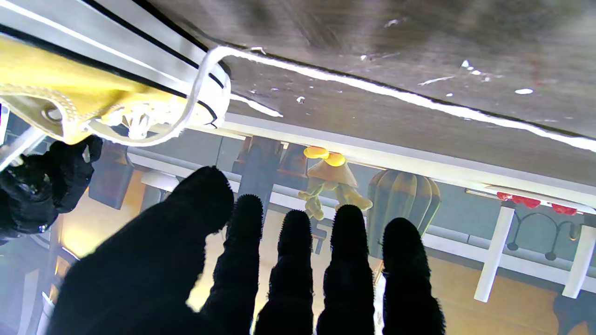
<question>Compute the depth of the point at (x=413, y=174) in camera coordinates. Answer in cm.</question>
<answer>Approximately 45.7 centimetres.</answer>
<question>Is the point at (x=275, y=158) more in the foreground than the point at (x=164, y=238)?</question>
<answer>No.</answer>
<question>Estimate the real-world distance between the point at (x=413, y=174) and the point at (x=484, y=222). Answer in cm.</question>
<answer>Approximately 13.6 centimetres.</answer>
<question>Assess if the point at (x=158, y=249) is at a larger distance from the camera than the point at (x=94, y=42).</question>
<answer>No.</answer>
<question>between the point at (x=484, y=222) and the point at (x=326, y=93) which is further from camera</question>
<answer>The point at (x=484, y=222).</answer>
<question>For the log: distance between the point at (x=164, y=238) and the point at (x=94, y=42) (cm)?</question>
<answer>Approximately 9.3 centimetres.</answer>
